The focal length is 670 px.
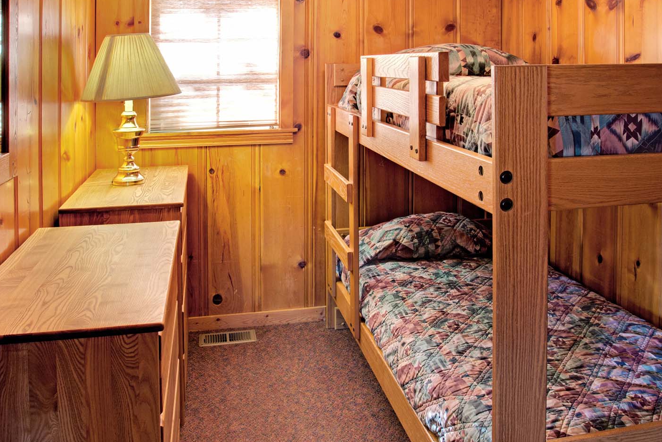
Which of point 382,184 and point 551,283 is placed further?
point 382,184

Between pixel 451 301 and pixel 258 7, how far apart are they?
1679 mm

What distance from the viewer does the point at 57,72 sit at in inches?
91.2

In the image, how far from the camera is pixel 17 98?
178 centimetres

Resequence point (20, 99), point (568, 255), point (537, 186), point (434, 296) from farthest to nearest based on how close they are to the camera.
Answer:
point (568, 255) > point (434, 296) > point (20, 99) > point (537, 186)

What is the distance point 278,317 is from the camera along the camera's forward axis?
3330 mm

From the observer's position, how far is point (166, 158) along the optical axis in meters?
3.13

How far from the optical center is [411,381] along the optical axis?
1.85m

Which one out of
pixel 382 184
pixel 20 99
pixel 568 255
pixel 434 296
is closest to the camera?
pixel 20 99

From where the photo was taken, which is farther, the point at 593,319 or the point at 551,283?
the point at 551,283

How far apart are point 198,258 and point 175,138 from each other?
22.8 inches

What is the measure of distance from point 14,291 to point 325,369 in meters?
1.61

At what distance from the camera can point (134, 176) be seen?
270cm

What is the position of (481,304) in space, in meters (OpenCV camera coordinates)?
(0.51, 0.29, 2.26)

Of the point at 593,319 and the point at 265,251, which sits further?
the point at 265,251

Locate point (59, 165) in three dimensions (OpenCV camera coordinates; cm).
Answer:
(-94, -19, 232)

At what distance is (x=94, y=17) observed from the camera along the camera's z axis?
2.97 m

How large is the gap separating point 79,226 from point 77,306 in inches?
35.2

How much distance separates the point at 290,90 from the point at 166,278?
1.84 m

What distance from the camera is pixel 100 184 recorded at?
2.69 meters

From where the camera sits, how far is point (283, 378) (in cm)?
272

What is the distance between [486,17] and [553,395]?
2.27 metres

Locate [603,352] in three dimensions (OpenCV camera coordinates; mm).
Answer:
(759, 366, 1846)
